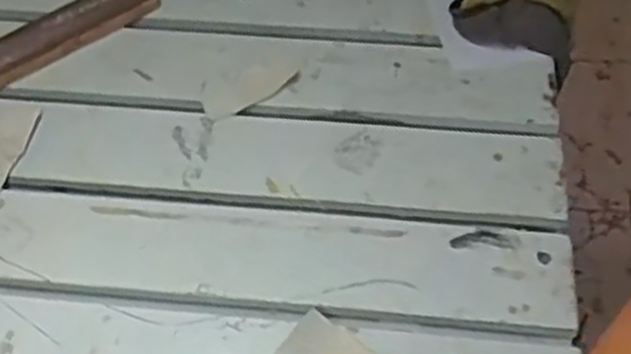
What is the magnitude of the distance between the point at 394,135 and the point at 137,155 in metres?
0.24

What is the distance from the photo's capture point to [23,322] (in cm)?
64.2

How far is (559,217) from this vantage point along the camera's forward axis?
71.8 cm

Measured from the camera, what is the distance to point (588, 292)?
1.58 m

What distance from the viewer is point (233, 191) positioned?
0.73 metres

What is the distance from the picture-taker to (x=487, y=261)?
692 mm

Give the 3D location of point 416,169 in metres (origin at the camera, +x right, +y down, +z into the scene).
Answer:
(0.089, -0.006, 0.738)

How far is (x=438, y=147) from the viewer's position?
0.76 metres

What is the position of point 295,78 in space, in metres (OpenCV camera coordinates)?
(-0.020, -0.094, 0.796)

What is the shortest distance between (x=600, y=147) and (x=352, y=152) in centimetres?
111.7

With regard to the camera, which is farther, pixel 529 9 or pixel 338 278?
pixel 529 9

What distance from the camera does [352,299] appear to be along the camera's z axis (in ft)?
2.20

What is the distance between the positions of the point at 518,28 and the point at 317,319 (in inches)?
14.34

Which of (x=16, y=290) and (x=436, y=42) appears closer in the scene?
(x=16, y=290)

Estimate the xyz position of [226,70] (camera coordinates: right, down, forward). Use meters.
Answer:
(-0.086, -0.101, 0.790)

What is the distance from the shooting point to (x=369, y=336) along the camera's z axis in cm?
64.6

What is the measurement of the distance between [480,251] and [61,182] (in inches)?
14.75

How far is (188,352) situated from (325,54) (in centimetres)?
33.0

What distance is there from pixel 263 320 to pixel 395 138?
0.22 metres

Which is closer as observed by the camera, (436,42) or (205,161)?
(205,161)

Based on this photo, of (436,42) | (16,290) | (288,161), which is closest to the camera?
(16,290)

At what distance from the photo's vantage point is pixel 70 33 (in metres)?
0.80

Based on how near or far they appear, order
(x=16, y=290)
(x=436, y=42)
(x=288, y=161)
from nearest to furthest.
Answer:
(x=16, y=290)
(x=288, y=161)
(x=436, y=42)
